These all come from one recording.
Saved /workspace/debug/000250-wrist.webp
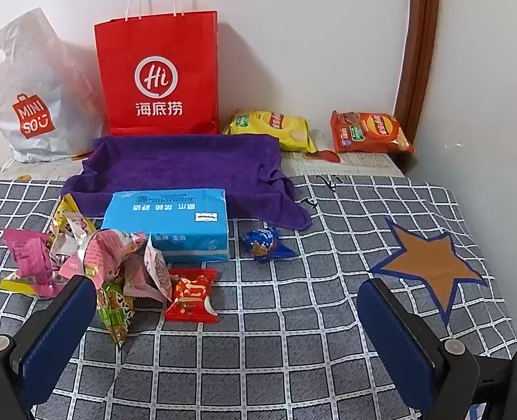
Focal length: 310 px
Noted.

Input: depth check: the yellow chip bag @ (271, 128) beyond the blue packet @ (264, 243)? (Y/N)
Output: Y
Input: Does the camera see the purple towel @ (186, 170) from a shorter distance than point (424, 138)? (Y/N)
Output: Y
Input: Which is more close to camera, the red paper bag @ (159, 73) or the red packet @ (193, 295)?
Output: red packet
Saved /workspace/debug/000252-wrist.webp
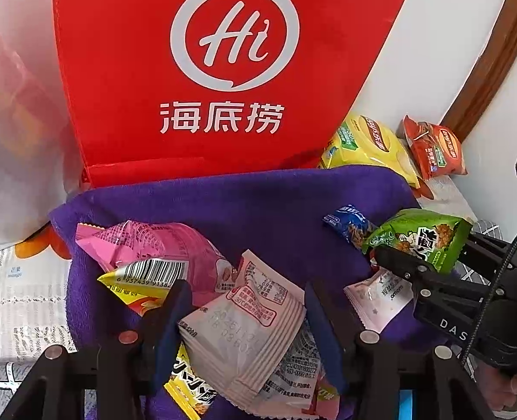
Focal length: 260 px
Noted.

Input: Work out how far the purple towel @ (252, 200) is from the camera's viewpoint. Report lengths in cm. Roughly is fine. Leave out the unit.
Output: 24
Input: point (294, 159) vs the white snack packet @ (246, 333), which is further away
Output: point (294, 159)
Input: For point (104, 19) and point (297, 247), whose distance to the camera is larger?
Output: point (297, 247)
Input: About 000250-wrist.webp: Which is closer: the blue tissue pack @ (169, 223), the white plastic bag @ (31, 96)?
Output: blue tissue pack
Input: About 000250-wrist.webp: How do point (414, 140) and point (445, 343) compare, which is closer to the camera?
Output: point (445, 343)
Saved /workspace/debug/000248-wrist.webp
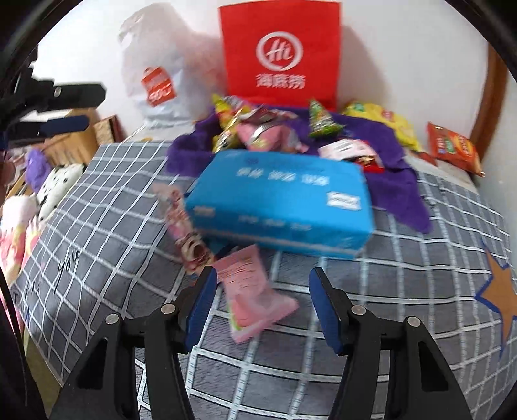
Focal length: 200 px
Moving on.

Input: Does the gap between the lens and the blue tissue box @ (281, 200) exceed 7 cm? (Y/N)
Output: Y
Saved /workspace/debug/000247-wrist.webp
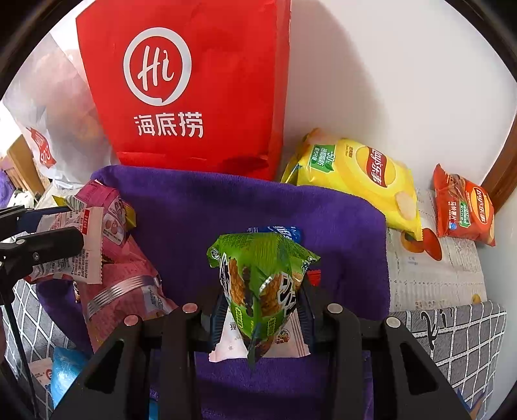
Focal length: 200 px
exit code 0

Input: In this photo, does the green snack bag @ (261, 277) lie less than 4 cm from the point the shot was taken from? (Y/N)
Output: N
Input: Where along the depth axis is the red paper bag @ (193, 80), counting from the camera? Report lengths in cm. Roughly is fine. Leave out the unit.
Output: 13
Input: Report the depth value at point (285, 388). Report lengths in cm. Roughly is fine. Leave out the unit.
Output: 11
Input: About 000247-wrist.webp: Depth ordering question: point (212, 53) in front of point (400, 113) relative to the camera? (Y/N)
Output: Y
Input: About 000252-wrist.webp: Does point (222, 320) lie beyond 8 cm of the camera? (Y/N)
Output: Y
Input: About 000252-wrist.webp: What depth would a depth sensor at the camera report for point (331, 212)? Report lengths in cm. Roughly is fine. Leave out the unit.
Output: 27
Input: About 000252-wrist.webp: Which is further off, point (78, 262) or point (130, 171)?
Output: point (130, 171)
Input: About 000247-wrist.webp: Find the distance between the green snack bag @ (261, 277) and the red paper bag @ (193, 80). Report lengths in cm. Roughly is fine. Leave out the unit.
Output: 16
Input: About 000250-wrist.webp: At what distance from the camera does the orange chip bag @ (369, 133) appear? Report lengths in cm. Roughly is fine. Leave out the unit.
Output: 64
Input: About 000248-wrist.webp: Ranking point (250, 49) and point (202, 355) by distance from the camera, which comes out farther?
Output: point (250, 49)
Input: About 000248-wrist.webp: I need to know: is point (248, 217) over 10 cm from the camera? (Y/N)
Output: Y
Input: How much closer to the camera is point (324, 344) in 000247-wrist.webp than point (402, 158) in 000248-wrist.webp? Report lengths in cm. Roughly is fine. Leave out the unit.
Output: 16
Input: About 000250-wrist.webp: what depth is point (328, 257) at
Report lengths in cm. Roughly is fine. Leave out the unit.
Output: 39
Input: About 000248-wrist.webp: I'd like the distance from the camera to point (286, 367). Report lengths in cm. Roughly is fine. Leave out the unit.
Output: 11
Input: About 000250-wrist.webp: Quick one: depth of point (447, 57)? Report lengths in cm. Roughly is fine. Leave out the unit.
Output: 53
